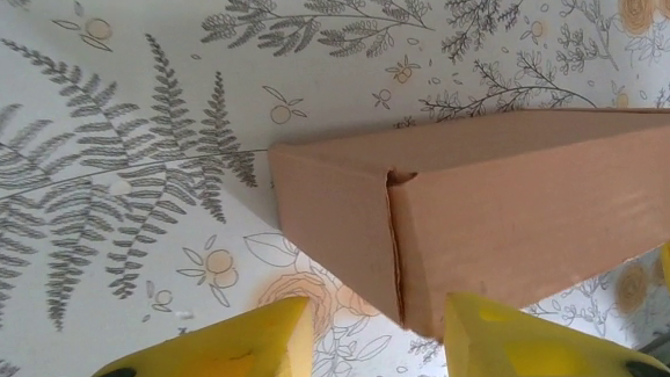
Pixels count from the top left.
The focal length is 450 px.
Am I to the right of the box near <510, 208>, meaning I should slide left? No
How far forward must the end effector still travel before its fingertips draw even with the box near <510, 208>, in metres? About 0.030 metres.
